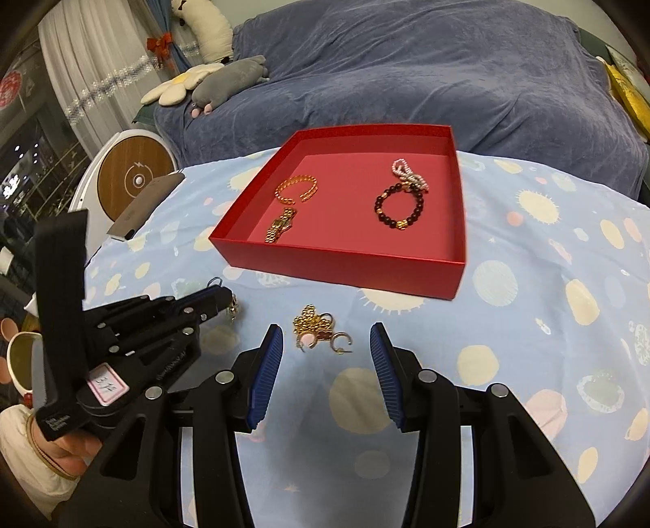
which of the spot at column 111, row 286 and the spot at column 358, row 300 does the camera see from farther away
a) the spot at column 358, row 300 b) the spot at column 111, row 286
Answer: b
Estimate how far from the lens the spot at column 476, row 223 is.
a) 229 millimeters b) 141 millimeters
Answer: a
depth of the spot at column 344, row 223
a) 274 millimeters b) 397 millimeters
Answer: a
Checking: how far is the spot at column 267, row 74 from my camera right now?
a) 161 millimeters b) 567 millimeters c) 303 millimeters d) 1063 millimeters
Answer: d
i need the depth for the spot at column 188, row 158
a) 1051 millimeters b) 361 millimeters c) 616 millimeters
Answer: a
